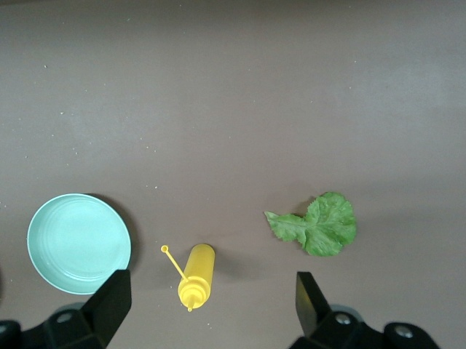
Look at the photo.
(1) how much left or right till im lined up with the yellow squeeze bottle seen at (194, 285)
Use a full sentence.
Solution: The lateral move that lines the hand up with the yellow squeeze bottle seen at (194, 285) is 4.4 centimeters to the left.
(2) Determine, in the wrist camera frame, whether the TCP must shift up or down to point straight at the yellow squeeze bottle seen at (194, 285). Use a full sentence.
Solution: To be aimed dead at the yellow squeeze bottle seen at (194, 285), I should move in my camera view down.
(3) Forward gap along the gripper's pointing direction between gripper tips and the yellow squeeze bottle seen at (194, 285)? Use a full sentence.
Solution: Ignoring sideways offset, the yellow squeeze bottle seen at (194, 285) is ahead of the fingertips along the gripper's axis by 22.4 centimeters.
